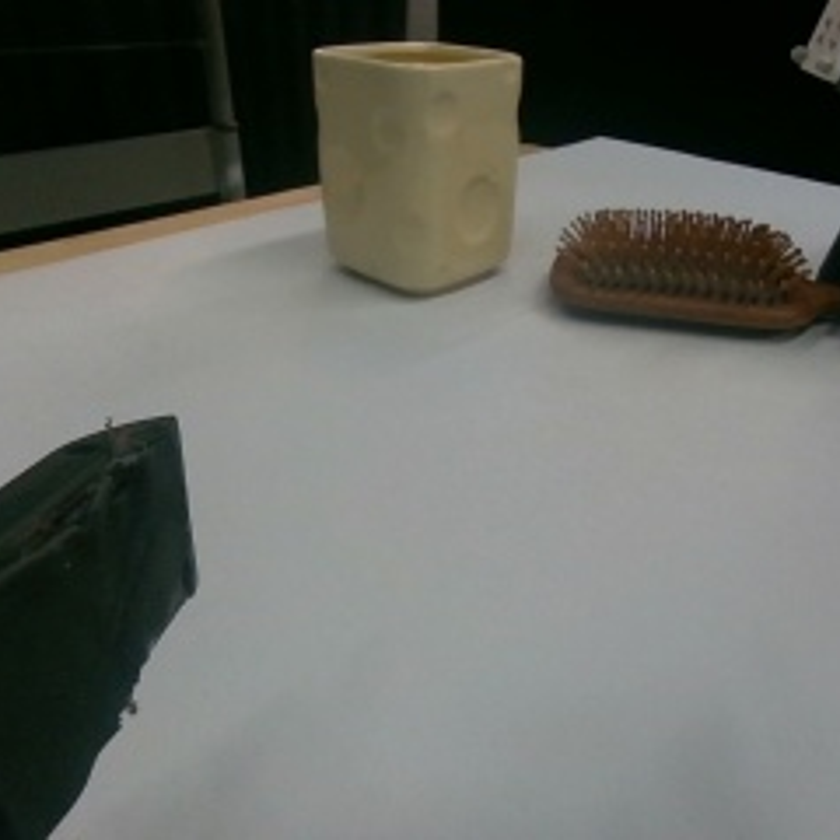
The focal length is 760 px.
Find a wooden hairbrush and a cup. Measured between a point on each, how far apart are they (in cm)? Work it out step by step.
Wooden hairbrush: at (691, 267), depth ~ 35.5 cm
Cup: at (414, 96), depth ~ 33.4 cm
Offset in the image plane ~ 14.6 cm
Depth offset = 35.5 - 33.4 = 2.1 cm
Distance = sqrt(offset in the image plane**2 + depth offset**2) = sqrt(14.6**2 + 2.1**2) = 14.8 cm
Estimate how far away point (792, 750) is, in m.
0.17
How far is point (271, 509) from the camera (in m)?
0.24
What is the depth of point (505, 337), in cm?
35.6
